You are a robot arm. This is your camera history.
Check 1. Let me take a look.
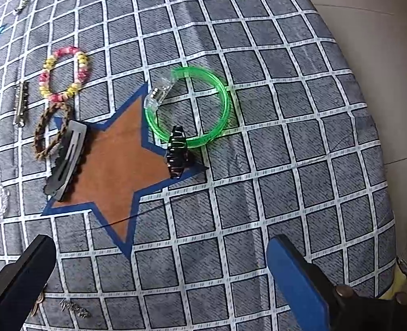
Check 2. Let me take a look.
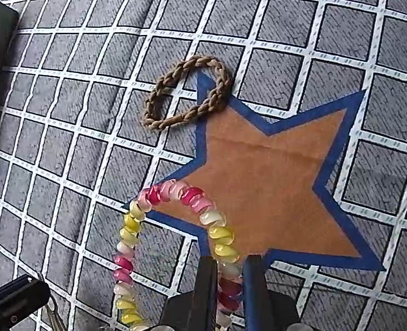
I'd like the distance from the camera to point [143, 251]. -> Roughly 8.9 inches
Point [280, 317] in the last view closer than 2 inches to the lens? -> No
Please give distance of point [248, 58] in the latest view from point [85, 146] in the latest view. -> Roughly 5.4 inches
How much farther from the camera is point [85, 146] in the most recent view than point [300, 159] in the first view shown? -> 1.4 inches
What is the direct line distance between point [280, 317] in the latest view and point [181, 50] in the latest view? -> Roughly 7.8 inches
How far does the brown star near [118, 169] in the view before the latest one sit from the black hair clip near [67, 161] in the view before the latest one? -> Roughly 2.1 inches
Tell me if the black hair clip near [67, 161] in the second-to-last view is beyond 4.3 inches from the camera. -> Yes
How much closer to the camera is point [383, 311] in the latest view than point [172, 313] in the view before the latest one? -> 1.4 inches
